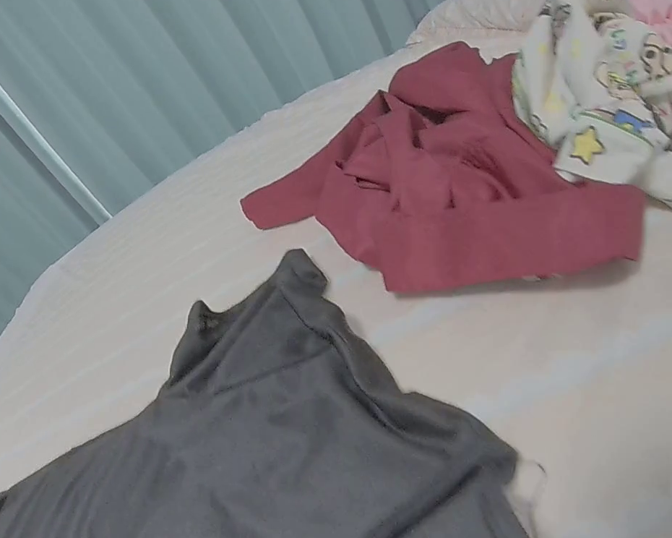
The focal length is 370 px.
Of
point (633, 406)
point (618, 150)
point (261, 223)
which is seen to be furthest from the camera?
point (261, 223)

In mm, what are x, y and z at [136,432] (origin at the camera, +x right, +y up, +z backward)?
(-156, -119, -246)

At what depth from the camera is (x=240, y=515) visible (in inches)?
6.45

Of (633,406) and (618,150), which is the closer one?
(633,406)

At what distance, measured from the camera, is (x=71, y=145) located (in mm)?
1304

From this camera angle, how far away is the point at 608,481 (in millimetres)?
118

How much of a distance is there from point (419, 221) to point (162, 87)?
55.60 inches

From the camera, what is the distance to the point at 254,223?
434 mm

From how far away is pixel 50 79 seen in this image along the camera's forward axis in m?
1.159

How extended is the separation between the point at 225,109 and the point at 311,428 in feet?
4.691

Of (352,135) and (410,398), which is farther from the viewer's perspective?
(352,135)

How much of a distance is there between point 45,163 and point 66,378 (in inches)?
52.85

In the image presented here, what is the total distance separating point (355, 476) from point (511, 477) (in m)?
0.073

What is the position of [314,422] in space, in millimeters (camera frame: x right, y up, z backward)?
(-11, -83, -194)

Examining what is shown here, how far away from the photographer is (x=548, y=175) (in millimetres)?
228

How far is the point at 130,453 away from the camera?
0.766 ft

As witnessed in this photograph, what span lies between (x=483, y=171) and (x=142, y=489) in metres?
0.319

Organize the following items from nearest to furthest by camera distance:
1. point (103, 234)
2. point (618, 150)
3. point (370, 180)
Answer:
point (618, 150) < point (370, 180) < point (103, 234)

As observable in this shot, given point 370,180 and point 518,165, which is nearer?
point 518,165

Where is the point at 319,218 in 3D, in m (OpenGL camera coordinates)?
(-0.015, 0.047, -0.357)

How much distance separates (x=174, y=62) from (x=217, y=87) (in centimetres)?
17.9

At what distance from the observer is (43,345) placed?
578 millimetres

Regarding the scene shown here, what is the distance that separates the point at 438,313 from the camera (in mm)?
229
